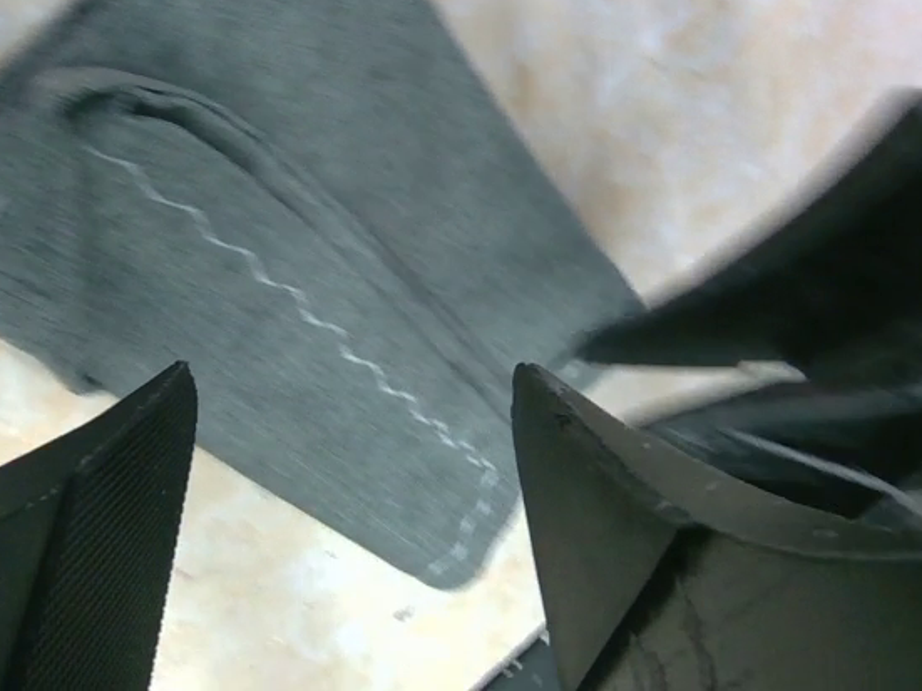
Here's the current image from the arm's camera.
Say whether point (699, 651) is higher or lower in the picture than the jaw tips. Lower.
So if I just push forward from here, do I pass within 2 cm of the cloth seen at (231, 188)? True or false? False.
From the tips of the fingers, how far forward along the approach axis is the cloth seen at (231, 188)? Around 9.0 cm.
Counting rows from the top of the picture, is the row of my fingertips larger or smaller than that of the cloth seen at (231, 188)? Larger.
